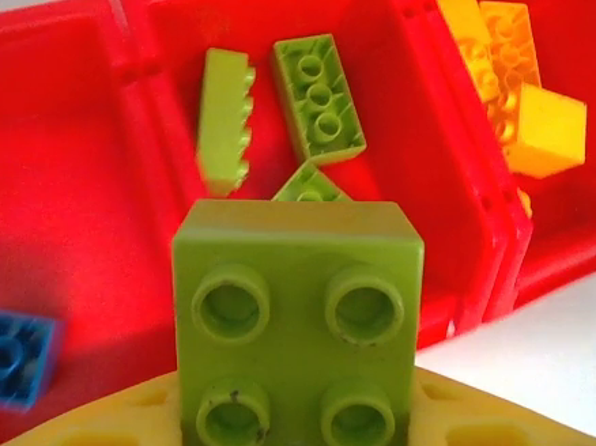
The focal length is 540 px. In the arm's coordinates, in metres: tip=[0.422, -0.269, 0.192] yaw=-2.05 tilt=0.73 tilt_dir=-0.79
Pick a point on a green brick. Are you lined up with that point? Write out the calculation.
Green brick: pixel (298, 312)
Spot straight below the gripper: (295, 399)
Offset right in the image ≈ -0.007 m
Offset up in the image ≈ 0.014 m
Image right, in the arm's axes = (cos(yaw), sin(yaw)) = (cos(-2.05), sin(-2.05)) = (-0.461, -0.887)
Image up, in the arm's axes = (-sin(yaw), cos(yaw)) = (0.887, -0.461)
Move = offset right × image right + offset up × image up = -0.007 × (-0.461, -0.887) + 0.014 × (0.887, -0.461) = (0.016, 0.000) m
Goal = tip + move = (0.422, -0.269) + (0.016, 0.000) = (0.438, -0.269) m
Length of the move = √(0.016² + 0.000²) = 0.016 m
Lined up (within 0.02 m)? 0.016 < 0.02, so yes
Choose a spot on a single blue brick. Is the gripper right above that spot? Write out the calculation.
Single blue brick: pixel (0, 354)
Spot straight below the gripper: (295, 399)
Offset right in the image ≈ -0.080 m
Offset up in the image ≈ 0.004 m
Image right, in the arm's axes = (cos(yaw), sin(yaw)) = (cos(-2.05), sin(-2.05)) = (-0.461, -0.887)
Image up, in the arm's axes = (-sin(yaw), cos(yaw)) = (0.887, -0.461)
Move = offset right × image right + offset up × image up = -0.080 × (-0.461, -0.887) + 0.004 × (0.887, -0.461) = (0.040, 0.069) m
Goal = tip + move = (0.422, -0.269) + (0.040, 0.069) = (0.462, -0.200) m
Length of the move = √(0.040² + 0.069²) = 0.080 m
Lined up (within 0.02 m)? 0.080 ≥ 0.02, so no
